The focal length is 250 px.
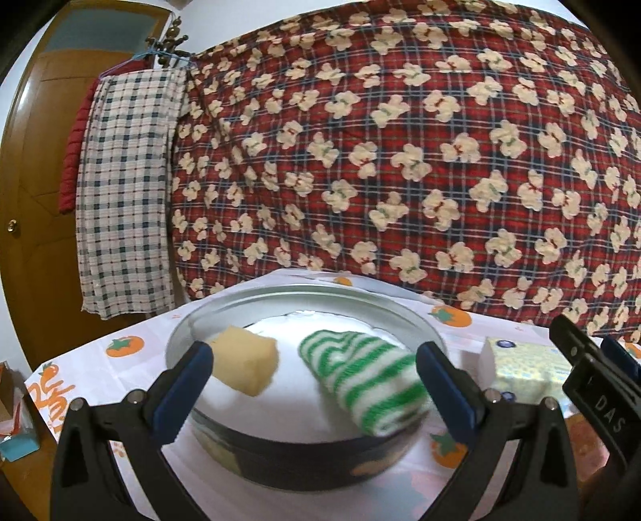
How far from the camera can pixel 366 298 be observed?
13.18 inches

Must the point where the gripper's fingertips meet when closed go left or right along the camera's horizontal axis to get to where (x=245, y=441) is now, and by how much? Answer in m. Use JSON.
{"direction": "left", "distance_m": 0.037}

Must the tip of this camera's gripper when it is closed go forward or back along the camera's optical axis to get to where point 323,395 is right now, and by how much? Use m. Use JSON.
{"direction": "forward", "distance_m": 0.090}

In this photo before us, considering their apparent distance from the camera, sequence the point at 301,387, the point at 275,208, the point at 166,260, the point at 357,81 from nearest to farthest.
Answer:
the point at 301,387
the point at 357,81
the point at 275,208
the point at 166,260

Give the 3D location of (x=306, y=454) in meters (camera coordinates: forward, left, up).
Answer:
(0.107, 0.004, -0.097)

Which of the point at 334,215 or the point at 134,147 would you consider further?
the point at 134,147

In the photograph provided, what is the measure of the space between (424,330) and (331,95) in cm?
50.2

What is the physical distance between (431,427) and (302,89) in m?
0.669

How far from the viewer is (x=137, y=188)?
0.662 m

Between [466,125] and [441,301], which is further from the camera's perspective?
[441,301]

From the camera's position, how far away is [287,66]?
0.476m

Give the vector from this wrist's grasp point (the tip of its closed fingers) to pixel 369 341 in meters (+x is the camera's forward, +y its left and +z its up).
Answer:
(0.068, -0.048, -0.021)

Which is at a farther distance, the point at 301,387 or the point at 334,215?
the point at 334,215

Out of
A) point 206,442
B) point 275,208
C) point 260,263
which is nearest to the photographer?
point 206,442

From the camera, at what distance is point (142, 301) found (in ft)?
2.519

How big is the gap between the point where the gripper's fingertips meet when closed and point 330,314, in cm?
23.4

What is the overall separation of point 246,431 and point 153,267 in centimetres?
80.9

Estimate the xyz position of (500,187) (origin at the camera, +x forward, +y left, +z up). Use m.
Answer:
(0.325, -0.338, 0.157)

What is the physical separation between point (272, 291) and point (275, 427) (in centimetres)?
20.2

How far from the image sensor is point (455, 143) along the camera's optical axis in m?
0.344

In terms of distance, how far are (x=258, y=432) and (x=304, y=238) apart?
0.473 m

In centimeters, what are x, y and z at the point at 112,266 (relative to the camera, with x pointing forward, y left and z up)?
(67.1, 73.1, 3.0)

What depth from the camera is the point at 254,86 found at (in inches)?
20.58

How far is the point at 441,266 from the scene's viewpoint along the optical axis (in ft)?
1.415

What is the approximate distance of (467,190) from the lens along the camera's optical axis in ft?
1.185

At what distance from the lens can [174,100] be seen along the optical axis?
0.625m

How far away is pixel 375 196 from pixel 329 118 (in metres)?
0.201
